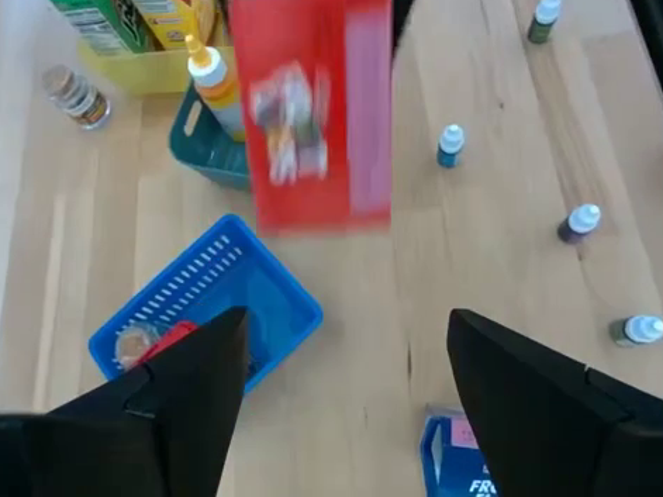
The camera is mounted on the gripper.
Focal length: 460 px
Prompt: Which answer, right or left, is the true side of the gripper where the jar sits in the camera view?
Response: left

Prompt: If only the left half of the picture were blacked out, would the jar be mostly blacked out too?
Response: yes

